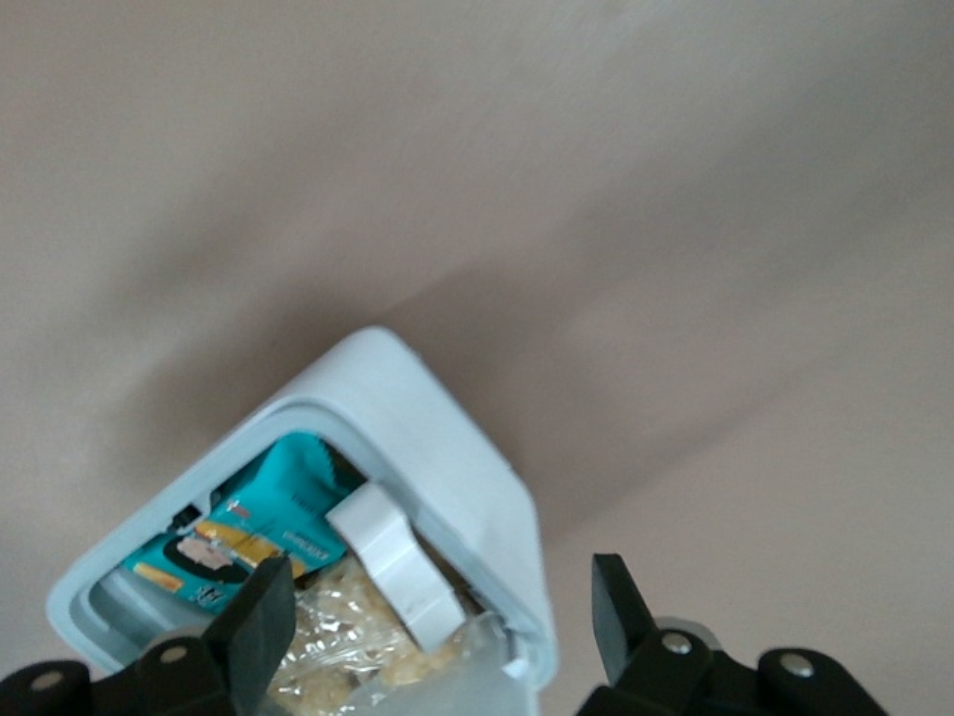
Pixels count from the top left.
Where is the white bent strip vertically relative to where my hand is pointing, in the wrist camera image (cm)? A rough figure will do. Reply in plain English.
In tool coordinates, the vertical delta from the gripper's pointing axis to the white bent strip is 1 centimetre down.

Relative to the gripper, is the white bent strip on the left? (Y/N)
Y

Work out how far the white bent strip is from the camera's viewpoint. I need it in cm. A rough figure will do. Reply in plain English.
The estimated depth of the white bent strip from the camera is 18 centimetres.

